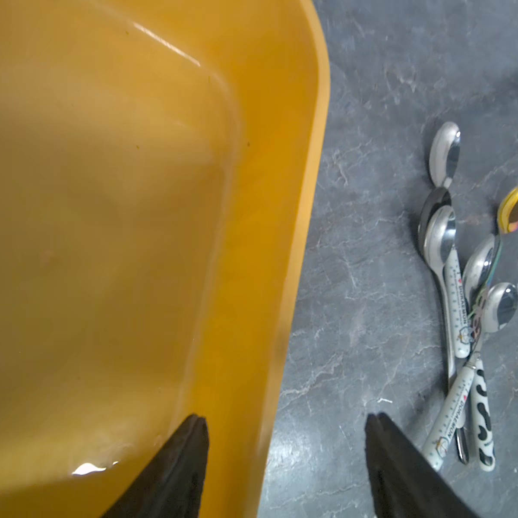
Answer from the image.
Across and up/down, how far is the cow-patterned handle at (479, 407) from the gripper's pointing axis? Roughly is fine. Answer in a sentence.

The sideways and vertical offset from the gripper's axis to the cow-patterned handle at (479, 407) is 0.16 meters to the right and 0.12 meters down.

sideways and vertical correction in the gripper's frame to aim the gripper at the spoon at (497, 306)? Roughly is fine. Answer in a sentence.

The sideways and vertical offset from the gripper's axis to the spoon at (497, 306) is 0.19 meters to the right and 0.06 meters down.

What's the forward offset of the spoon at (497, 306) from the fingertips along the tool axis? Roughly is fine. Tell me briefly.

0.15 meters in the pointing direction.

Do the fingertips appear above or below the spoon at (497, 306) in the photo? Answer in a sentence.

The fingertips appear below the spoon at (497, 306) in the photo.

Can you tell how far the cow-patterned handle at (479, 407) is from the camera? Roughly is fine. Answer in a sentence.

The camera is 0.24 meters from the cow-patterned handle at (479, 407).

